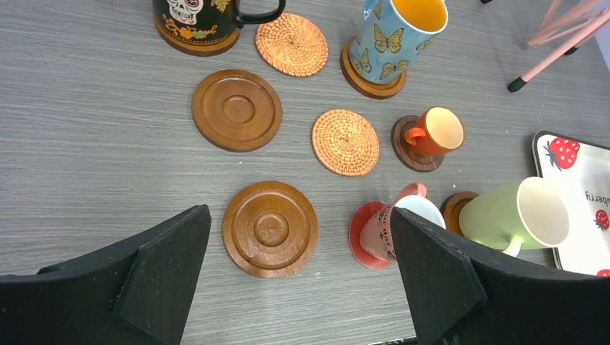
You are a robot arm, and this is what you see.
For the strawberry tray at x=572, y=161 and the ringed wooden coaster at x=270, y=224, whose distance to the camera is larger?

strawberry tray

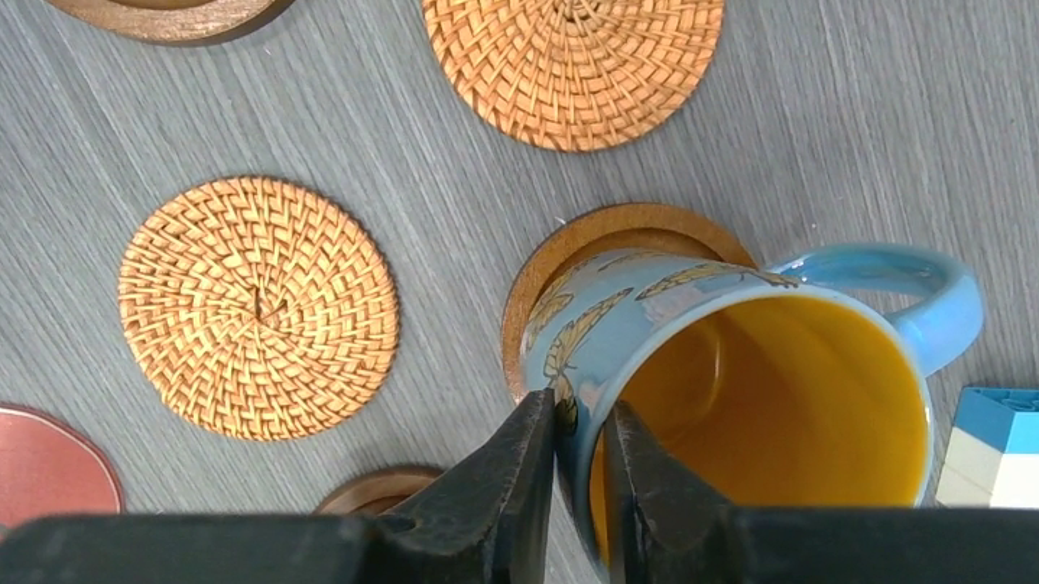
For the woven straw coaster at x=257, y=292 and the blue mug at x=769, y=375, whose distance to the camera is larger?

woven straw coaster

